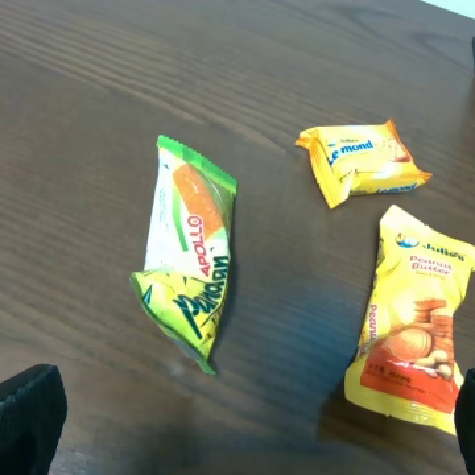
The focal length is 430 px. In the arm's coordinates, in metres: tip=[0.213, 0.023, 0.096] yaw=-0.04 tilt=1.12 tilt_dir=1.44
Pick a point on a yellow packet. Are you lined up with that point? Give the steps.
Yellow packet: at (403, 374)
Where the gripper would land if it went straight down: (202, 470)
Gap right in the image ≈ 0.087 m
Gap up in the image ≈ 0.041 m
Image right, in the arm's axes = (cos(yaw), sin(yaw)) = (cos(-0.04), sin(-0.04)) = (0.999, -0.040)
Image up, in the arm's axes = (-sin(yaw), cos(yaw)) = (0.040, 0.999)
Move = gap right · image right + gap up · image up = 0.087 · (0.999, -0.040) + 0.041 · (0.040, 0.999) = (0.089, 0.037) m
Target = tip + move = (0.213, 0.023) + (0.089, 0.037) = (0.302, 0.060) m
Length of the move = √(0.089² + 0.037²) = 0.096 m
Lined up (within 0.02 m)? 0.096 ≥ 0.02, so no
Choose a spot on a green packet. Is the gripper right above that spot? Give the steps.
Green packet: at (180, 284)
Where the gripper would land if it went straight down: (202, 470)
Gap right in the image ≈ -0.020 m
Gap up in the image ≈ 0.071 m
Image right, in the arm's axes = (cos(yaw), sin(yaw)) = (cos(-0.04), sin(-0.04)) = (0.999, -0.040)
Image up, in the arm's axes = (-sin(yaw), cos(yaw)) = (0.040, 0.999)
Move = gap right · image right + gap up · image up = -0.020 · (0.999, -0.040) + 0.071 · (0.040, 0.999) = (-0.017, 0.072) m
Target = tip + move = (0.213, 0.023) + (-0.017, 0.072) = (0.196, 0.095) m
Length of the move = √((-0.017)² + 0.072²) = 0.074 m
Lined up (within 0.02 m)? 0.074 ≥ 0.02, so no
